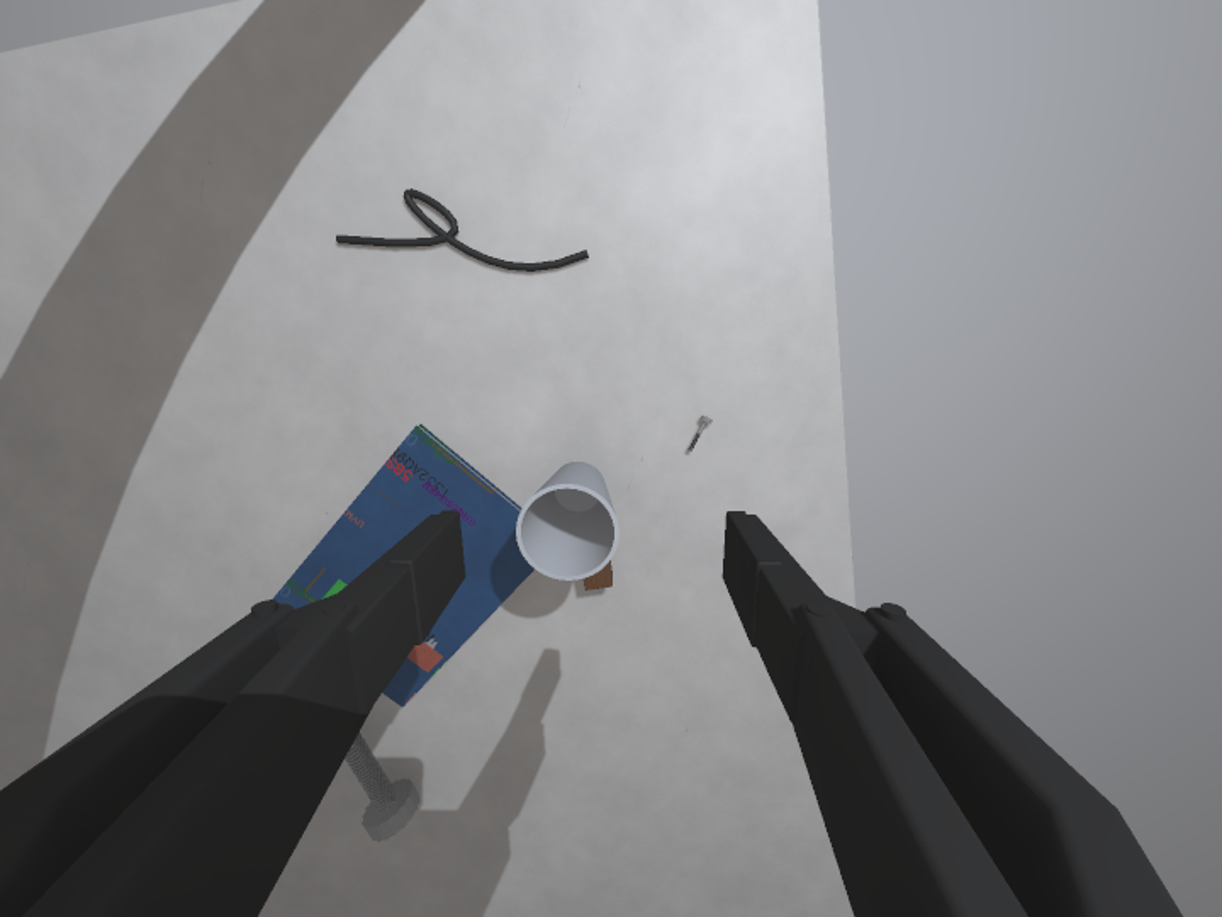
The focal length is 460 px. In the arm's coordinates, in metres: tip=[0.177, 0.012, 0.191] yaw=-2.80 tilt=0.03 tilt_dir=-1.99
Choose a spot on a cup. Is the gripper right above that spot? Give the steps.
Cup: pixel (569, 523)
Going straight down, the gripper lands at: (602, 431)
Error right in the picture ≈ -0.027 m
Error up in the picture ≈ -0.070 m
Picture right, in the arm's axes = (cos(yaw), sin(yaw)) = (cos(-2.80), sin(-2.80)) = (-0.942, -0.335)
Picture up, in the arm's axes = (-sin(yaw), cos(yaw)) = (0.335, -0.942)
Move = error right × picture right + error up × picture up = -0.027 × (-0.942, -0.335) + (-0.070) × (0.335, -0.942) = (0.002, 0.075) m
New position = tip + move = (0.177, 0.012) + (0.002, 0.075) = (0.179, 0.087) m
Distance to move = √(0.002² + 0.075²) = 0.075 m
Lined up (within 0.02 m)? 0.075 ≥ 0.02, so no
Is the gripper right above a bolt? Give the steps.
Bolt: pixel (700, 432)
Going straight down, the gripper lands at: (602, 431)
Error right in the picture ≈ 0.079 m
Error up in the picture ≈ 0.001 m
Picture right, in the arm's axes = (cos(yaw), sin(yaw)) = (cos(-2.80), sin(-2.80)) = (-0.942, -0.335)
Picture up, in the arm's axes = (-sin(yaw), cos(yaw)) = (0.335, -0.942)
Move = error right × picture right + error up × picture up = 0.079 × (-0.942, -0.335) + 0.001 × (0.335, -0.942) = (-0.074, -0.027) m
New position = tip + move = (0.177, 0.012) + (-0.074, -0.027) = (0.103, -0.015) m
Distance to move = √((-0.074)² + (-0.027)²) = 0.079 m
Lined up (within 0.02 m)? 0.079 ≥ 0.02, so no
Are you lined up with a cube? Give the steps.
Cube: pixel (599, 578)
Going straight down, the gripper lands at: (602, 431)
Error right in the picture ≈ -0.003 m
Error up in the picture ≈ -0.120 m
Picture right, in the arm's axes = (cos(yaw), sin(yaw)) = (cos(-2.80), sin(-2.80)) = (-0.942, -0.335)
Picture up, in the arm's axes = (-sin(yaw), cos(yaw)) = (0.335, -0.942)
Move = error right × picture right + error up × picture up = -0.003 × (-0.942, -0.335) + (-0.120) × (0.335, -0.942) = (-0.037, 0.114) m
New position = tip + move = (0.177, 0.012) + (-0.037, 0.114) = (0.140, 0.126) m
Distance to move = √((-0.037)² + 0.114²) = 0.120 m
Lined up (within 0.02 m)? 0.120 ≥ 0.02, so no
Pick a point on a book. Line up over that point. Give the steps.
Book: pixel (396, 511)
Going straight down, the gripper lands at: (602, 431)
Error right in the picture ≈ -0.174 m
Error up in the picture ≈ -0.065 m
Picture right, in the arm's axes = (cos(yaw), sin(yaw)) = (cos(-2.80), sin(-2.80)) = (-0.942, -0.335)
Picture up, in the arm's axes = (-sin(yaw), cos(yaw)) = (0.335, -0.942)
Move = error right × picture right + error up × picture up = -0.174 × (-0.942, -0.335) + (-0.065) × (0.335, -0.942) = (0.142, 0.120) m
New position = tip + move = (0.177, 0.012) + (0.142, 0.120) = (0.319, 0.132) m
Distance to move = √(0.142² + 0.120²) = 0.186 m
Lined up to begin with (within 0.02 m)? 0.186 ≥ 0.02, so no
